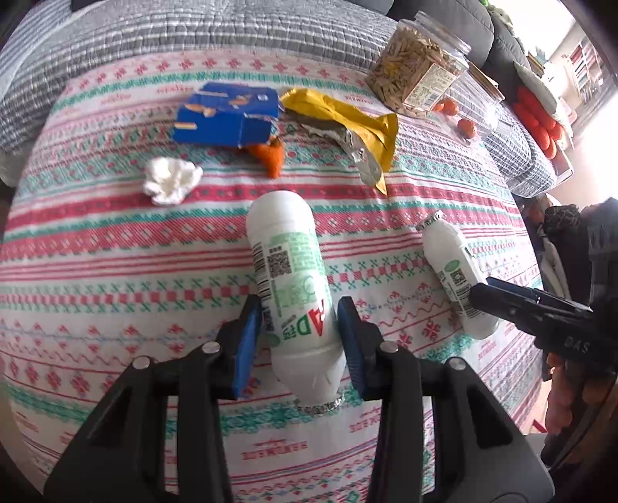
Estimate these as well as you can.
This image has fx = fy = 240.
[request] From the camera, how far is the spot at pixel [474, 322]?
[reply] 14.6 cm
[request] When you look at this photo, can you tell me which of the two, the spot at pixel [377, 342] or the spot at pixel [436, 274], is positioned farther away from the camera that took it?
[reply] the spot at pixel [436, 274]
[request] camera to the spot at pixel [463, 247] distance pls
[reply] 14.9 cm
